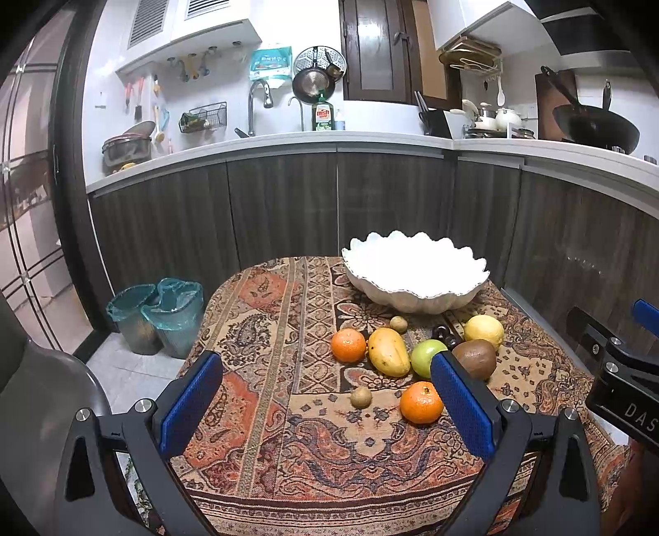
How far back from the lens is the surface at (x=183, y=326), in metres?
0.865 metres
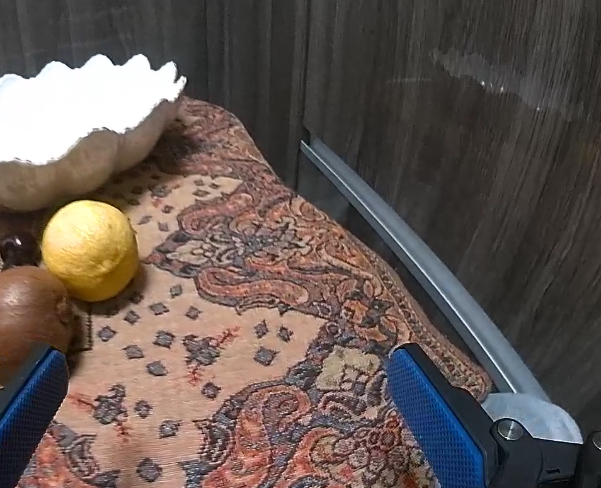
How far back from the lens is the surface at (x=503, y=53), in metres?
0.217 metres
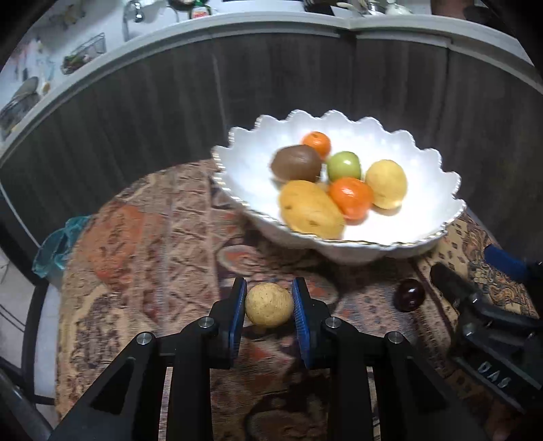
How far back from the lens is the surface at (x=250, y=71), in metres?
0.481 metres
